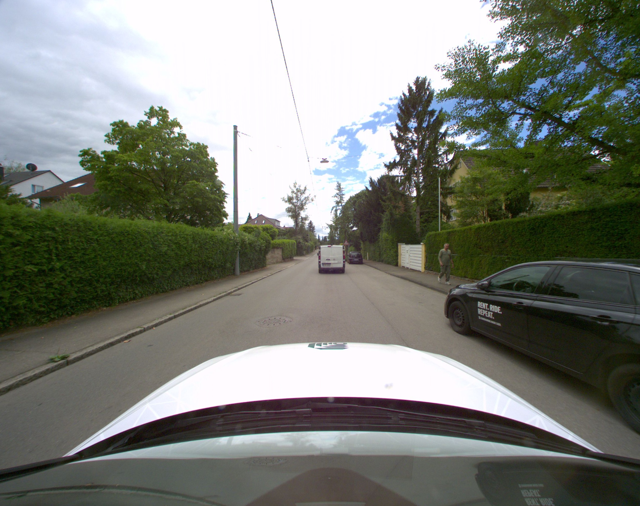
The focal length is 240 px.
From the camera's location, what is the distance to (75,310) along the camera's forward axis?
5470 millimetres

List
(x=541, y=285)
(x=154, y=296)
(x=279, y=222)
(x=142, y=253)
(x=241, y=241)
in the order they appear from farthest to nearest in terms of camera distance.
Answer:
(x=279, y=222), (x=241, y=241), (x=154, y=296), (x=142, y=253), (x=541, y=285)

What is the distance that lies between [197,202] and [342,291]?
14.4 metres

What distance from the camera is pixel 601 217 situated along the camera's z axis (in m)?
5.39

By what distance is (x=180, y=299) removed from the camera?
7.60 m

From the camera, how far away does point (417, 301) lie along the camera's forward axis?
7.13m

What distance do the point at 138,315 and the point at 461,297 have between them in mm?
7129

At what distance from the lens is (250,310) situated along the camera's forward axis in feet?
21.1

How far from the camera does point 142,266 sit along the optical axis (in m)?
7.10

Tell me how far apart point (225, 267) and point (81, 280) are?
7881mm

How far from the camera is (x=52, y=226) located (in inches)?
187

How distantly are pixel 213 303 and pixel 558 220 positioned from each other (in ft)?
33.4

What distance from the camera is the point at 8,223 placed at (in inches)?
161

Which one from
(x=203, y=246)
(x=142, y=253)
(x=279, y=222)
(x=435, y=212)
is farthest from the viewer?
(x=279, y=222)

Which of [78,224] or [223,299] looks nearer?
[78,224]

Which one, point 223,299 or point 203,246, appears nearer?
point 223,299

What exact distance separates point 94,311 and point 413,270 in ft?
54.4

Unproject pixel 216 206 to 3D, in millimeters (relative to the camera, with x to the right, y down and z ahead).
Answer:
(-7919, -3235, 17599)

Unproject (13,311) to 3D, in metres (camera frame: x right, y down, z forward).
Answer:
(-5.64, 1.07, 4.34)

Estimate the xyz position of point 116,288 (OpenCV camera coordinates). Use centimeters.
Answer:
(-567, 100, 652)

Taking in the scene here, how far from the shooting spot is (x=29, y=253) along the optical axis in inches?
174

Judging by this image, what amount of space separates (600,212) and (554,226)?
3.64 ft
